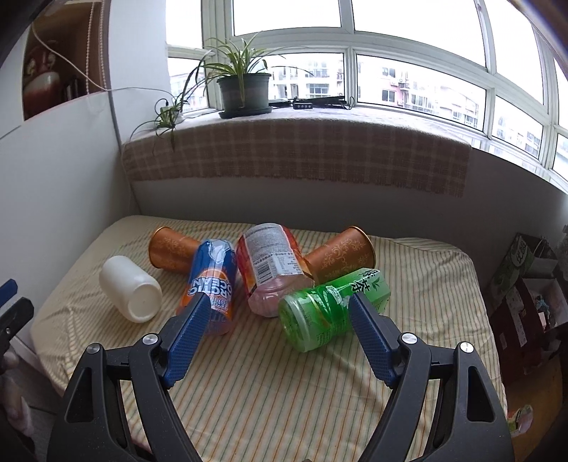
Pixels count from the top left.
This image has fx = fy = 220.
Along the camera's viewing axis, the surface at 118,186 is 54.4 cm out.
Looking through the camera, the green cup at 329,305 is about 20.3 cm away.
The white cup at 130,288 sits 22.2 cm from the camera.
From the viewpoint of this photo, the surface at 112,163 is 50.4 cm away.
